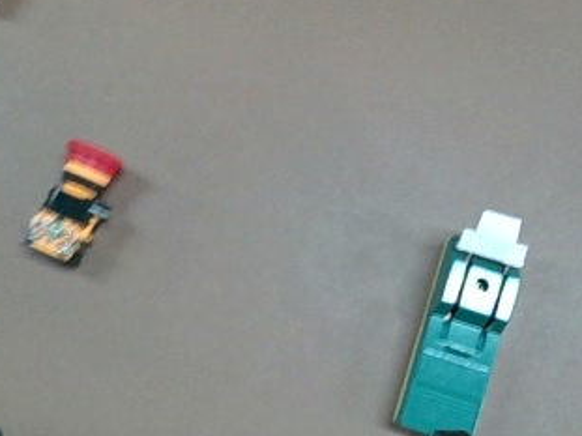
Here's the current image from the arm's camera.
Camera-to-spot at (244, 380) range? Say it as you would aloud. Forty-six centimetres.
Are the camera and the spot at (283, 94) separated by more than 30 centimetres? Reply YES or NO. YES.
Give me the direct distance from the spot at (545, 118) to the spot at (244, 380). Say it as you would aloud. Twenty-six centimetres.
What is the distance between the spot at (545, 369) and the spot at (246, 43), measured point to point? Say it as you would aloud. Twenty-nine centimetres.
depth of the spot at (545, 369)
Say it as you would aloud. Forty-five centimetres.
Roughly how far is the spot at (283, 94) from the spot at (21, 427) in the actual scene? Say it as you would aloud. Twenty-eight centimetres.
